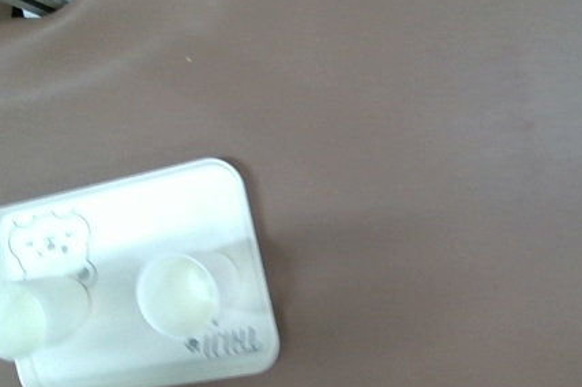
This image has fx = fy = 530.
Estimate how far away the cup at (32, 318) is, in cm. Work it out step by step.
Actual size ≈ 7.0 cm
Endpoints: (28, 279), (36, 350)
Size in the image = √((36 − 28)² + (350 − 279)²) = 71 px
Depth = focal length × actual size ÷ size in the image = 530 × 7.0 ÷ 71 = 52.3 cm
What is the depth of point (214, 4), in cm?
51.3
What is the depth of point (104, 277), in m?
0.568
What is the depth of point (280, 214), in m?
0.524
